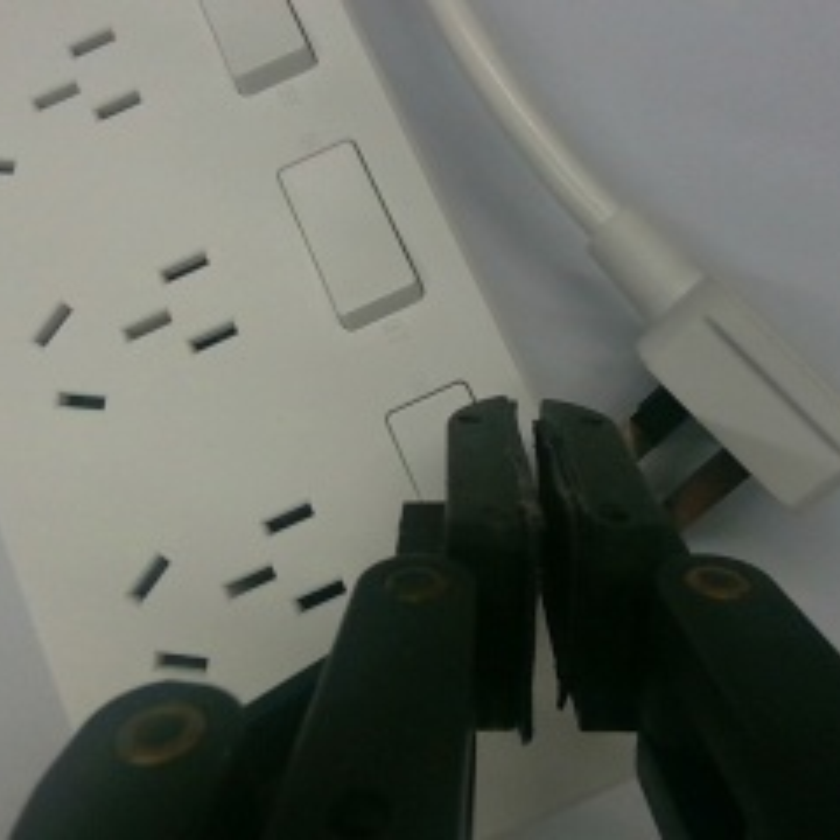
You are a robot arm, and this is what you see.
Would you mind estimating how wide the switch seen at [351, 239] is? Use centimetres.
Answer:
1.3 centimetres
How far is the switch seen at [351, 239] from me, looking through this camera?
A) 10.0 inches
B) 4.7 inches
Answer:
B
